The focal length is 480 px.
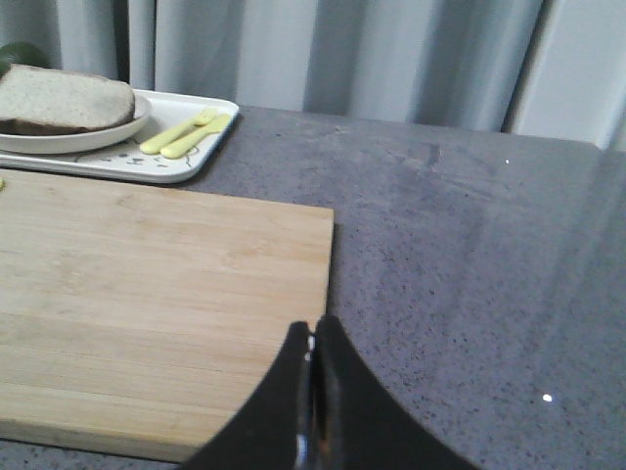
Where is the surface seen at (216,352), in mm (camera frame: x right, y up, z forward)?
(-51, -70, 261)

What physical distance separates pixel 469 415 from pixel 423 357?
1.72 inches

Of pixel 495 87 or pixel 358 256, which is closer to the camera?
pixel 358 256

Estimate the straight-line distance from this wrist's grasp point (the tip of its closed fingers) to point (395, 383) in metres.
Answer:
0.175

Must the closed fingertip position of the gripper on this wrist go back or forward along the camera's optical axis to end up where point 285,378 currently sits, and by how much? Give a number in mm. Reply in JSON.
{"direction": "back", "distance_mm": 31}

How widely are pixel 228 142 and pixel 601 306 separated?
0.419m

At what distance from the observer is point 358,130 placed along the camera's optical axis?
67.7cm

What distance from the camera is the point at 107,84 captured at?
542 mm

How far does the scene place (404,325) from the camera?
32.0 cm

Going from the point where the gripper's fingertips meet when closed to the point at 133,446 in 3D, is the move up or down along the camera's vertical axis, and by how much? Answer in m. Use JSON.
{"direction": "down", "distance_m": 0.068}

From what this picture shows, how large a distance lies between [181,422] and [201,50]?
61.8cm

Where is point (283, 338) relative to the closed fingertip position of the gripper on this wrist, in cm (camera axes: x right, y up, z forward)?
(-1.8, -3.3, 15.9)

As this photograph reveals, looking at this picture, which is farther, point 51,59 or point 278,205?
point 51,59

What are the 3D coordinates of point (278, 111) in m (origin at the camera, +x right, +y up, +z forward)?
(-0.048, 0.168, 0.721)

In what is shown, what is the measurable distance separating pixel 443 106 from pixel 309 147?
0.888 ft

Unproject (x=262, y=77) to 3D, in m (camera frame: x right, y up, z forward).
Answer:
(-0.072, 0.221, 0.733)

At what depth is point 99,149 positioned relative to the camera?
52.3 cm

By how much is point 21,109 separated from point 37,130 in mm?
29

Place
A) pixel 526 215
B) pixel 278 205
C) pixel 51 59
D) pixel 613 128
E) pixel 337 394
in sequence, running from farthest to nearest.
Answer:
pixel 51 59
pixel 613 128
pixel 526 215
pixel 278 205
pixel 337 394

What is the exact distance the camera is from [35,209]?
0.376 metres

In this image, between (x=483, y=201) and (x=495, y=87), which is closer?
(x=483, y=201)

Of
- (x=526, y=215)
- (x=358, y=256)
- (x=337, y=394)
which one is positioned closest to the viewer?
(x=337, y=394)

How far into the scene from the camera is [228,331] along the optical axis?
0.276 metres

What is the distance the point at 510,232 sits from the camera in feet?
1.474

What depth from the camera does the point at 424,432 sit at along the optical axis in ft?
0.225

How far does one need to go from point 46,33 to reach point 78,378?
69.8 cm

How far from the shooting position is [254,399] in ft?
0.262
